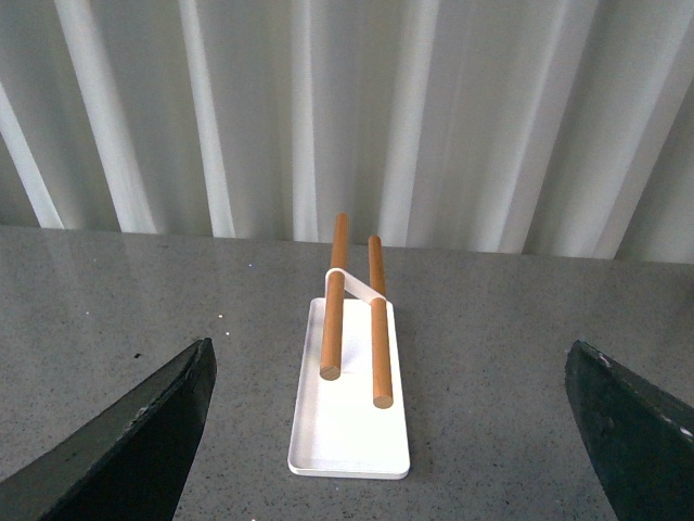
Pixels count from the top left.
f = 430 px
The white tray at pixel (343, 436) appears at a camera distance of 0.39 meters.
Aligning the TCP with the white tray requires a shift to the left.
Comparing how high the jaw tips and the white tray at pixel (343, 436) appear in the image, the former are higher.
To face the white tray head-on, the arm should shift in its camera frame down.
